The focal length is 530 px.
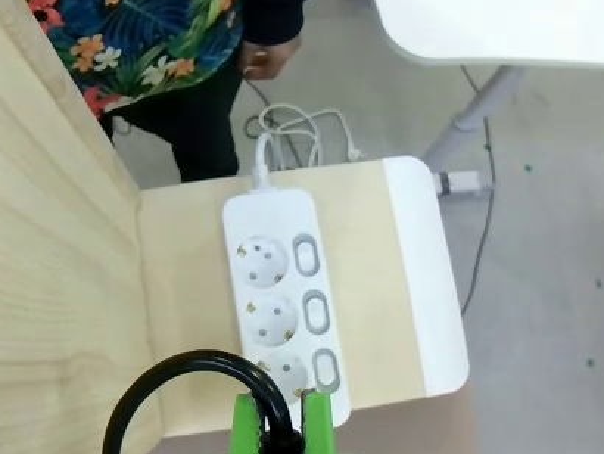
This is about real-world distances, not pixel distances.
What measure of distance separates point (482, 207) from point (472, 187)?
0.07 m

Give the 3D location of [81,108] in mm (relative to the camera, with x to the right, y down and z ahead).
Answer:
(-113, -64, 258)

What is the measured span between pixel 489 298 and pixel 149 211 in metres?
1.21

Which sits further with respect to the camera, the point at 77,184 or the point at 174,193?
the point at 174,193

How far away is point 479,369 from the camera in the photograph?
4.503ft

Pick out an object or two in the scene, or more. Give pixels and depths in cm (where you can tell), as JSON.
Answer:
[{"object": "cable", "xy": [159, 372]}, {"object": "power strip", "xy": [277, 285], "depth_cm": 37.4}]

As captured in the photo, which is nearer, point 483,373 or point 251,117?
point 483,373

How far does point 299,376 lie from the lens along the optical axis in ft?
1.18

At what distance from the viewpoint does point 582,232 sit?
149.8 centimetres

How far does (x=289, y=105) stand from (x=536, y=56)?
971 millimetres

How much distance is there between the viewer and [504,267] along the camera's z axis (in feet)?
4.75

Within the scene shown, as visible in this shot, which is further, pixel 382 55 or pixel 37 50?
pixel 382 55

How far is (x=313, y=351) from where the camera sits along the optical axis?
36.7 centimetres

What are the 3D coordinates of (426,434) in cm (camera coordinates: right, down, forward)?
(11.4, 18.4, 44.7)

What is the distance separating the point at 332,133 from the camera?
1478mm

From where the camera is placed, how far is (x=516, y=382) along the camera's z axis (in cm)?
136.9

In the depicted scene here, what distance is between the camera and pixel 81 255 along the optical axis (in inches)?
9.60

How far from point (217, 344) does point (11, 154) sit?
26.4 centimetres
